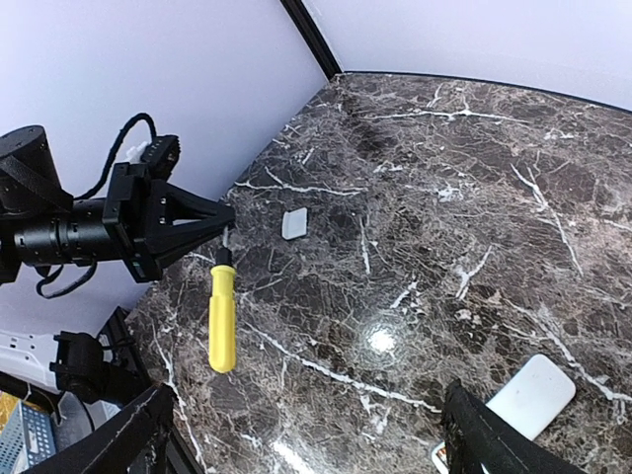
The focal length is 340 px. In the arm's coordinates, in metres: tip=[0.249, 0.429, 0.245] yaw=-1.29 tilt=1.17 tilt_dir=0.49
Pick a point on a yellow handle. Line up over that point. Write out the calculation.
Yellow handle: pixel (222, 298)
Where the gripper would land: (427, 439)
Gap right in the image ≈ -0.107 m
Gap up in the image ≈ 0.098 m
Image right, in the arm's axes = (cos(yaw), sin(yaw)) = (cos(-1.29), sin(-1.29)) = (0.277, -0.961)
Image up, in the arm's axes = (-sin(yaw), cos(yaw)) = (0.961, 0.277)
Move = gap right × image right + gap up × image up = -0.107 × (0.277, -0.961) + 0.098 × (0.961, 0.277) = (0.065, 0.130) m
Goal = tip + move = (0.249, 0.429) + (0.065, 0.130) = (0.314, 0.559) m
Distance to move = √(0.065² + 0.130²) = 0.145 m
Lined up already (within 0.02 m)? 0.145 ≥ 0.02, so no
